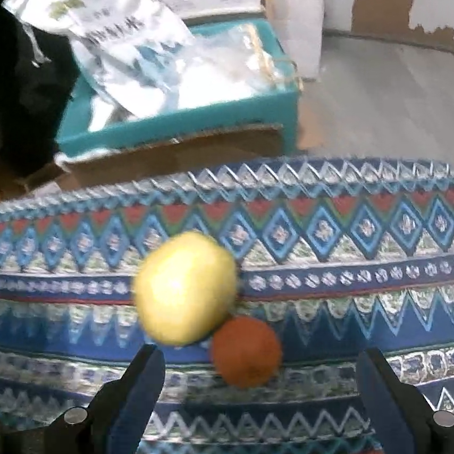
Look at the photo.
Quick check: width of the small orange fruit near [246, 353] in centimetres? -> Somewhere near 4.6cm.
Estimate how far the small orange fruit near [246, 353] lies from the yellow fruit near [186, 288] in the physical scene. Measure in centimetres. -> Best guess: 5.4cm.
